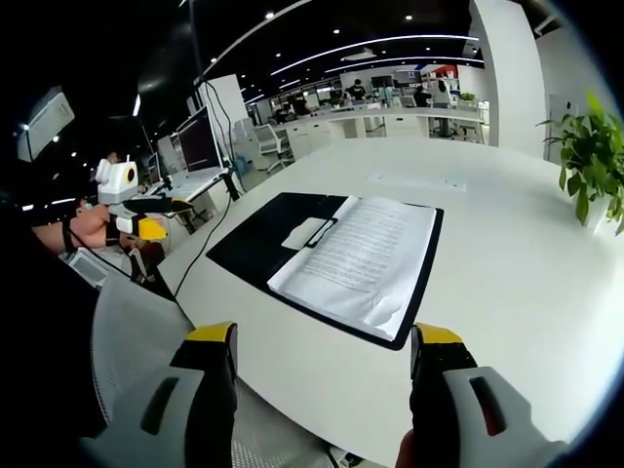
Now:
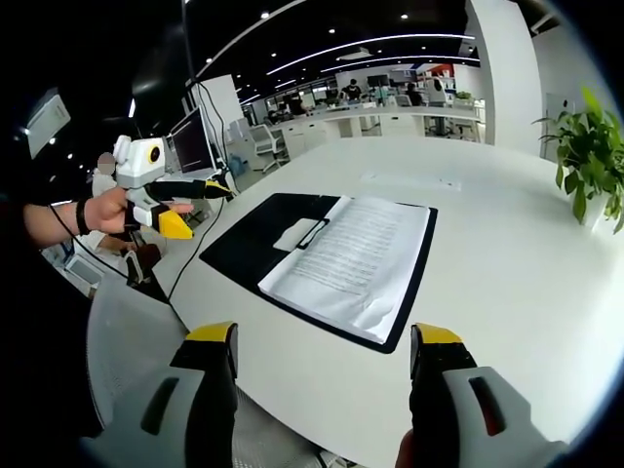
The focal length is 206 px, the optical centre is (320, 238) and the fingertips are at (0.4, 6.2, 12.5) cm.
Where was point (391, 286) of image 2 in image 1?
[399, 285]
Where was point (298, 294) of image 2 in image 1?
[308, 292]
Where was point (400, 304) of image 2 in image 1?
[408, 302]
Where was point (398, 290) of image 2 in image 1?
[406, 288]
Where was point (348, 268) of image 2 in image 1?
[357, 267]
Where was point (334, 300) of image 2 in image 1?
[344, 298]
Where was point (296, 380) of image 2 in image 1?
[305, 377]
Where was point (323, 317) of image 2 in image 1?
[332, 314]
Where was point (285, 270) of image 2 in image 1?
[294, 268]
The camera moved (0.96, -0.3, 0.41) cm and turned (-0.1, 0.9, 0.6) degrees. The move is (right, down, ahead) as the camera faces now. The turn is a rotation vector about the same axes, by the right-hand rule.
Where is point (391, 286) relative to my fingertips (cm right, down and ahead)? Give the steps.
Match in image 1: (399, 285)
Lens distortion: small
Without the rotation = (399, 285) rotated by (0.1, -0.9, -0.6) degrees = (396, 284)
Shift in x = 396 - 391 = 5 px, too small to triangulate
Depth by eye ~ 26.1 cm
Right of the camera ~ 9.6 cm
Down from the camera ~ 6.5 cm
From the fingertips = (right, down, depth) - fingertips = (9.6, 6.5, 26.1) - (0.4, 6.2, 12.5) = (9.2, 0.3, 13.6) cm
Would closing now pinch that exact spot? no
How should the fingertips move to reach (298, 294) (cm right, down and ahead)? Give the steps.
Match in image 1: (308, 292)
Lens distortion: small
Without the rotation = (308, 292) rotated by (0.1, -0.9, -0.6) degrees = (305, 292)
Shift in x = 305 - 298 = 7 px, too small to triangulate
Depth by eye ~ 29.1 cm
Right of the camera ~ -3.1 cm
Down from the camera ~ 8.2 cm
From the fingertips = (right, down, depth) - fingertips = (-3.1, 8.2, 29.1) - (0.4, 6.2, 12.5) = (-3.5, 2.0, 16.6) cm
Would closing now pinch that exact spot? no
